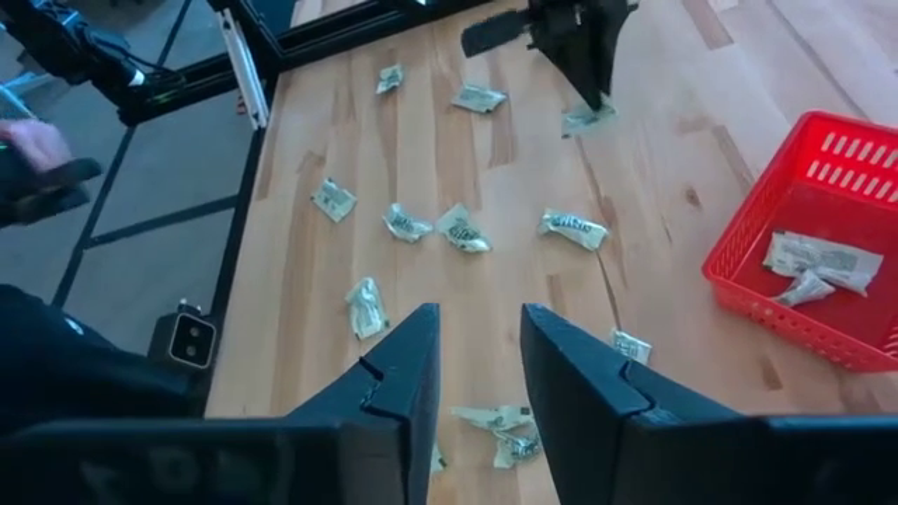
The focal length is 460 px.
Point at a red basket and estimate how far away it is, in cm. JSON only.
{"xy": [824, 191], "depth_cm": 33.6}
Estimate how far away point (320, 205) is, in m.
0.493
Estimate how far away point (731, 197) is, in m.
0.358
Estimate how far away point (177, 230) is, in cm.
192.4
